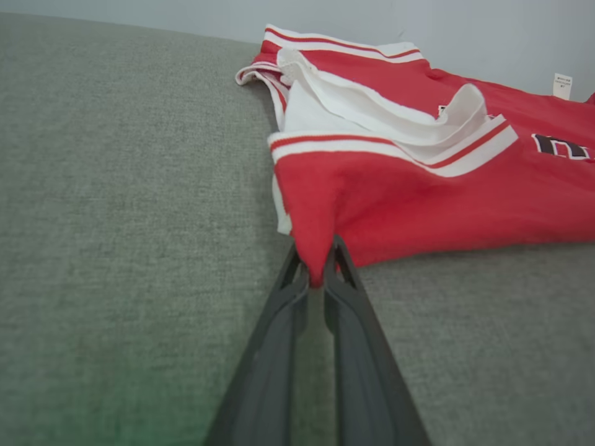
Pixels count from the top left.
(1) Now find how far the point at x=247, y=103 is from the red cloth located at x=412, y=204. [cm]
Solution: Looks like 11.2 centimeters.
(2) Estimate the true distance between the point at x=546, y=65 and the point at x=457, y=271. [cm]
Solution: Roughly 66.0 centimeters in a straight line.
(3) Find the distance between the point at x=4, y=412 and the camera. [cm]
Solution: Looks like 7.2 centimeters.
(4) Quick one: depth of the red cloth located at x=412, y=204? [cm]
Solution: About 12.5 centimeters.
